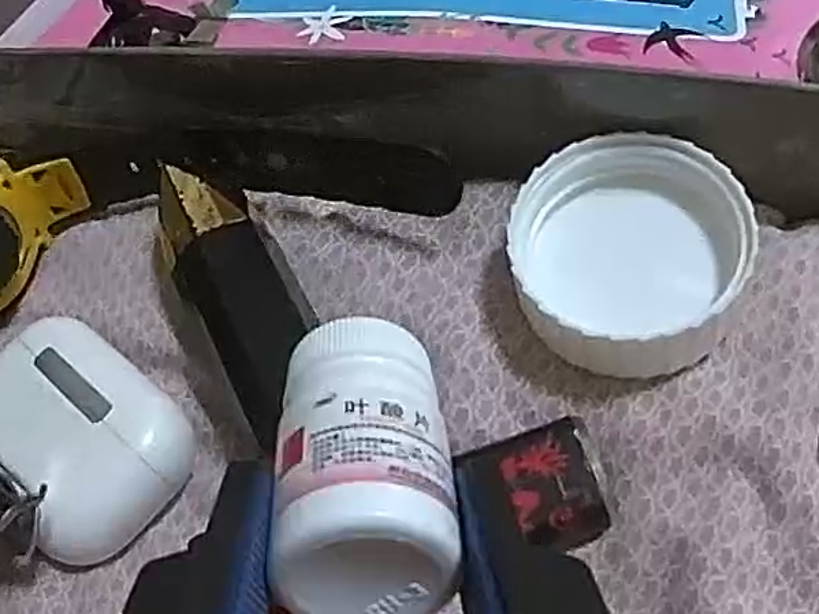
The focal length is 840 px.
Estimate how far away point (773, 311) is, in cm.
15.7
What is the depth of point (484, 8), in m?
0.238
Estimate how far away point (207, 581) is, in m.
0.088
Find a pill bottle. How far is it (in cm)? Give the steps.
Position in the image: (371, 465)
Edges: (274, 476), (451, 476)
Span in pixels = 451 - 274 = 177 px
Actual span: about 2.4 cm
Distance = focal length * actual span / span in pixels = 840 * 2.4 / 177 = 11.4 cm
